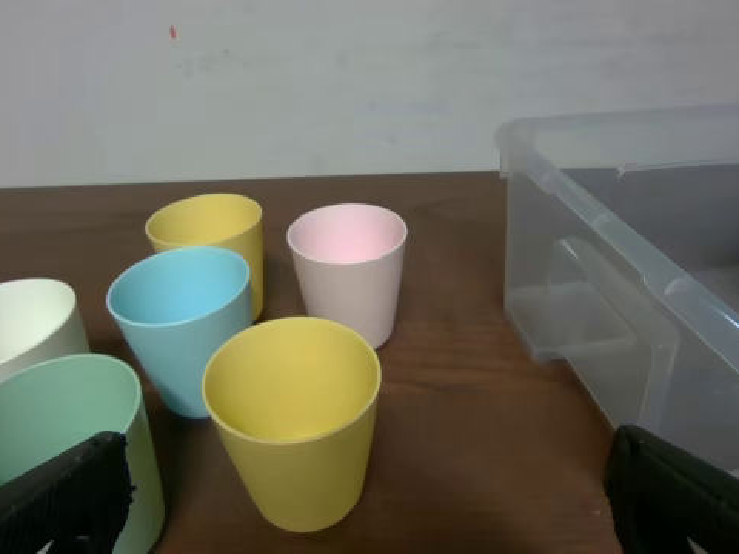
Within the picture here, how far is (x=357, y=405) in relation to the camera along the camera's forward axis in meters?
0.235

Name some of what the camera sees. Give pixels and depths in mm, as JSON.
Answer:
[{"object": "container wall", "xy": [662, 308], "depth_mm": 181}]

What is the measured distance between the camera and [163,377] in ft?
0.906

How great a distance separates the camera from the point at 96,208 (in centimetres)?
53.8

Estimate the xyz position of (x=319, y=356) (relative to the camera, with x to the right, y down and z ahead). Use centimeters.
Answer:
(-2.5, 3.9, 24.6)

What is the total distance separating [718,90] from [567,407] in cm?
45.3

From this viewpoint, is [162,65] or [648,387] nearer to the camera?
[648,387]

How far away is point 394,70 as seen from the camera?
0.527 m

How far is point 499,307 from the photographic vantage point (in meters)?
0.384

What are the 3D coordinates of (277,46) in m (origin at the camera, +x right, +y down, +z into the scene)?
(-0.095, -0.237, 0.511)

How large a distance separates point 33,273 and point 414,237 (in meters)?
0.345

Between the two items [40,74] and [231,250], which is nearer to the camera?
[231,250]

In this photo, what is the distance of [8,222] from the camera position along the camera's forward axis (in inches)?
20.27

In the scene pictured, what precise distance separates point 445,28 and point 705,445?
44.5cm

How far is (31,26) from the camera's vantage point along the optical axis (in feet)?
1.622

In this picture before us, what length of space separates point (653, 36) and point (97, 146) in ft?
2.012

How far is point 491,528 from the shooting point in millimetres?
242
